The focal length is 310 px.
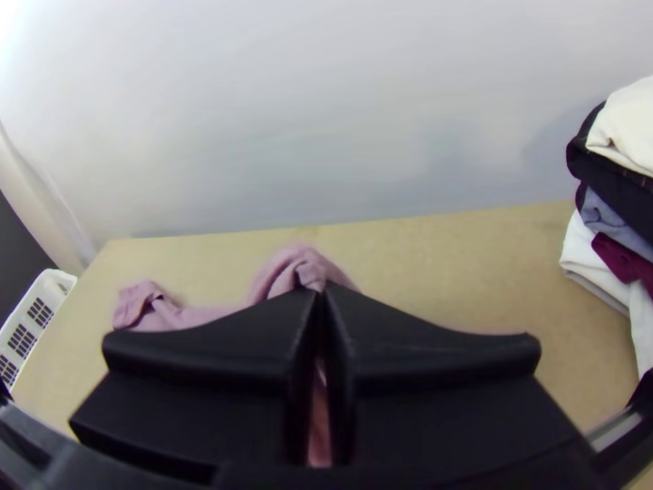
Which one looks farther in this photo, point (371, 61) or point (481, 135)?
point (481, 135)

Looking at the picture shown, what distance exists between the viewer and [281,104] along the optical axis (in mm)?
394

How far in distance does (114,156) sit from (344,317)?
0.691 metres

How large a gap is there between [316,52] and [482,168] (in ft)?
0.891

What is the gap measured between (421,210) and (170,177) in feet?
1.522

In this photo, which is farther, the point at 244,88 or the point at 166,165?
the point at 166,165

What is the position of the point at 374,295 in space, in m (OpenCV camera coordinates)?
(0.048, 0.051, 0.309)

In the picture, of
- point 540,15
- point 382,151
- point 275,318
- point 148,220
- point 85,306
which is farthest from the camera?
point 148,220

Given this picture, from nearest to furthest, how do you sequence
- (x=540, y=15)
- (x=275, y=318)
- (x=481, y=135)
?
(x=275, y=318), (x=540, y=15), (x=481, y=135)

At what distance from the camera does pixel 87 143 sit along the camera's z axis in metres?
0.529

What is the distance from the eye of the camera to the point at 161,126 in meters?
0.461

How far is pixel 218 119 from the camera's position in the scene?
43.2 cm

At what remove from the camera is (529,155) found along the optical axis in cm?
35.1

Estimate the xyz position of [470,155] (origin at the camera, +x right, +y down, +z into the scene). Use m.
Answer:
(0.197, -0.117, 0.380)

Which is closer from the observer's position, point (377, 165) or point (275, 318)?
point (275, 318)

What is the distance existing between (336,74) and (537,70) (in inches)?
10.16

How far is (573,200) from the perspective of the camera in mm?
281

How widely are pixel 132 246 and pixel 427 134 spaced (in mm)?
620

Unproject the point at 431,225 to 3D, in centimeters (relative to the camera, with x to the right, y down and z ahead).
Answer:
(12.2, -2.1, 34.9)

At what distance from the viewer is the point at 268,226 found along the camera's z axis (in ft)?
1.877

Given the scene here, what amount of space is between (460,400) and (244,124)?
46.3cm

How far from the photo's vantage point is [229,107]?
412mm

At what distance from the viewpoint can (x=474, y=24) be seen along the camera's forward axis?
0.256 m
